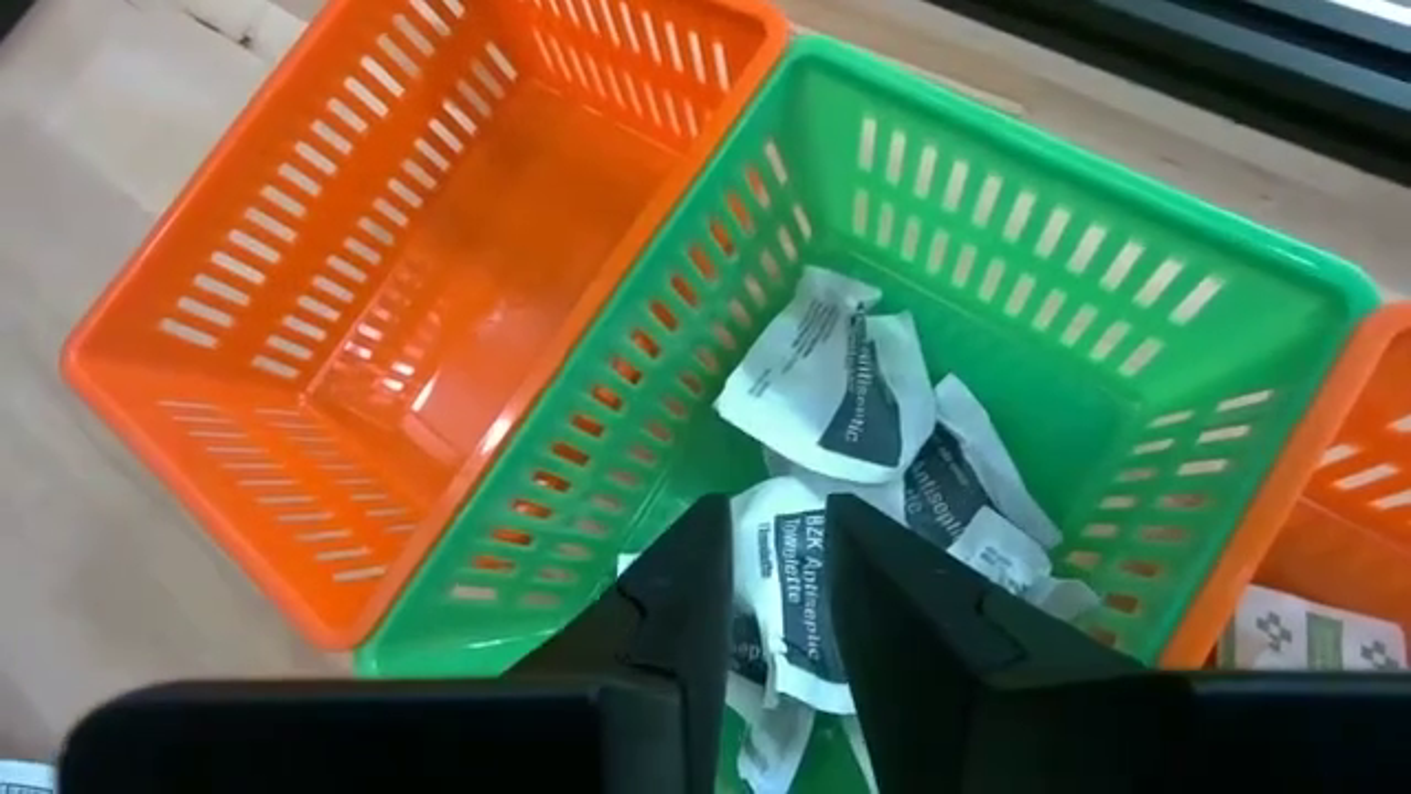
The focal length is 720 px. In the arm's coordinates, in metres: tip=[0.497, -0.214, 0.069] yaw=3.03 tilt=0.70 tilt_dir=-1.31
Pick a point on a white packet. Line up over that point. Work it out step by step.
White packet: pixel (799, 594)
Going straight down, the gripper lands at: (843, 551)
Offset right in the picture ~ -0.006 m
Offset up in the picture ~ -0.010 m
Picture right, in the arm's axes = (cos(yaw), sin(yaw)) = (cos(3.03), sin(3.03)) = (-0.994, 0.111)
Picture up, in the arm's axes = (-sin(yaw), cos(yaw)) = (-0.111, -0.994)
Move = offset right * picture right + offset up * picture up = -0.006 * (-0.994, 0.111) + (-0.010) * (-0.111, -0.994) = (0.007, 0.009) m
New position = tip + move = (0.497, -0.214) + (0.007, 0.009) = (0.504, -0.205) m
Length of the move = sqrt(0.007**2 + 0.009**2) = 0.011 m
Lined up before moving (within 0.02 m)? 0.011 < 0.02, so yes
